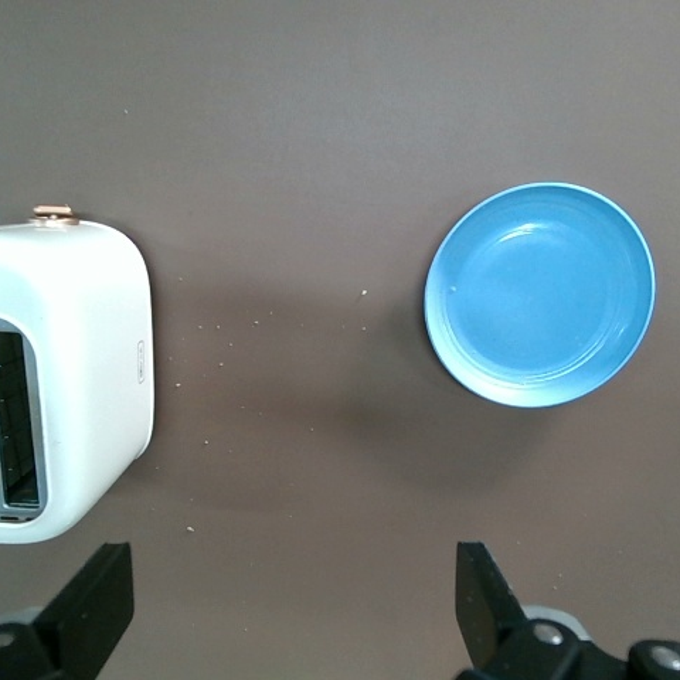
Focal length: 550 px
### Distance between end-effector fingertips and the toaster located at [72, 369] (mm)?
263

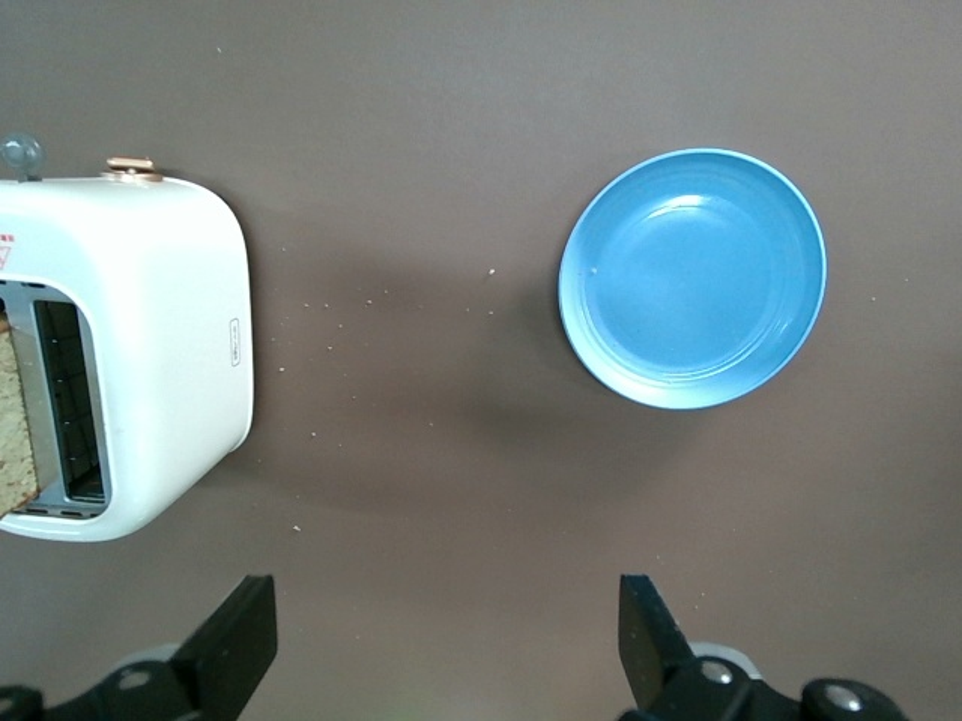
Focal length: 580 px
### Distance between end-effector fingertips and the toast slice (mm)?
324

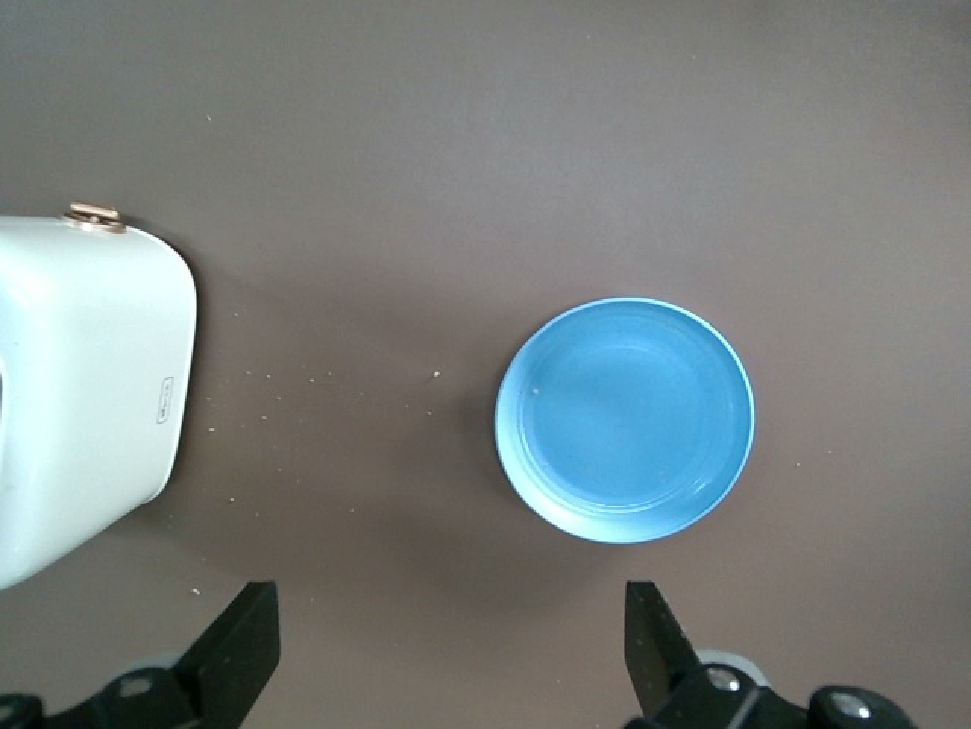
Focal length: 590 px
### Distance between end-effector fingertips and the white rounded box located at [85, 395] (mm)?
308

